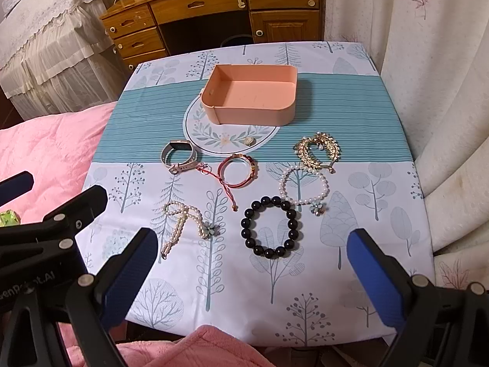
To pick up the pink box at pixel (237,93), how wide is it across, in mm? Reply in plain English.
The physical width of the pink box at pixel (237,93) comes out to 187 millimetres.
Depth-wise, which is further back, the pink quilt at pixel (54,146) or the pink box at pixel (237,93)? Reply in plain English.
Depth comparison of the pink quilt at pixel (54,146) and the pink box at pixel (237,93): the farther is the pink quilt.
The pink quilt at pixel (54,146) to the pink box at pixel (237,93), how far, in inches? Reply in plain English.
The vector from the pink quilt at pixel (54,146) to the pink box at pixel (237,93) has a length of 31.5 inches.
